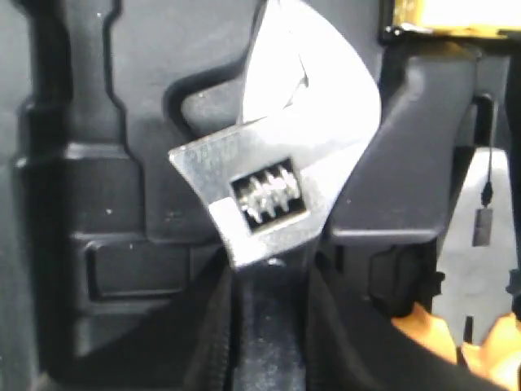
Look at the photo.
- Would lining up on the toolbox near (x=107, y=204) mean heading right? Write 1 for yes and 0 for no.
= 0
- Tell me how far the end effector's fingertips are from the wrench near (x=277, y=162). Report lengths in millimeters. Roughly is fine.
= 45
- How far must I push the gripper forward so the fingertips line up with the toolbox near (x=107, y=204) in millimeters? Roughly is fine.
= 8
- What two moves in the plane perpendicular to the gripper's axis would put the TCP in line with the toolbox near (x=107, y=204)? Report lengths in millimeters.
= 47 to the left; 25 up
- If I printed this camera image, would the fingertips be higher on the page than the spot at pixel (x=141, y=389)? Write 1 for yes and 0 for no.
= 1
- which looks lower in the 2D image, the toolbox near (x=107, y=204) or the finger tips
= the finger tips
